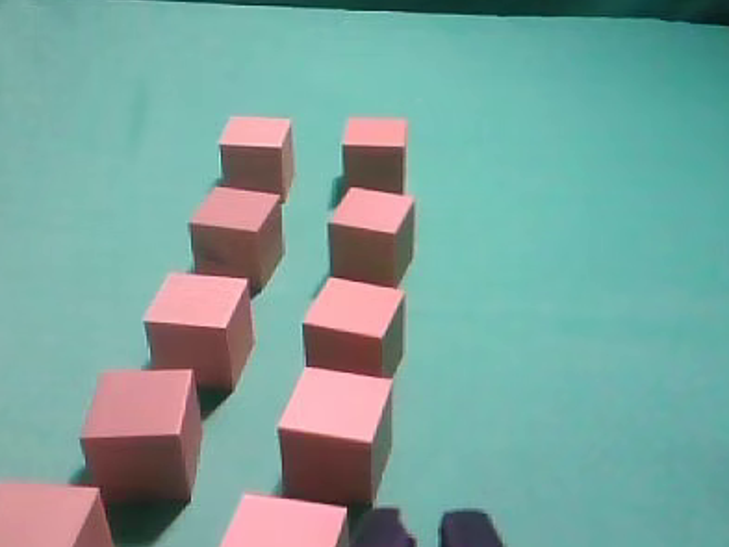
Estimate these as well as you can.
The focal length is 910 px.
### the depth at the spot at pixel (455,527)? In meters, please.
0.108

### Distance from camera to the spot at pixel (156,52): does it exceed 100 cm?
No

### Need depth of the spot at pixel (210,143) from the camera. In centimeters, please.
49.3

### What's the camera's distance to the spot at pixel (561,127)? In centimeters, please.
51.4

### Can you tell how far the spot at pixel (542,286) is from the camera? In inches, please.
15.3

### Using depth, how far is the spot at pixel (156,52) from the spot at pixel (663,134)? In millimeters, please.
318

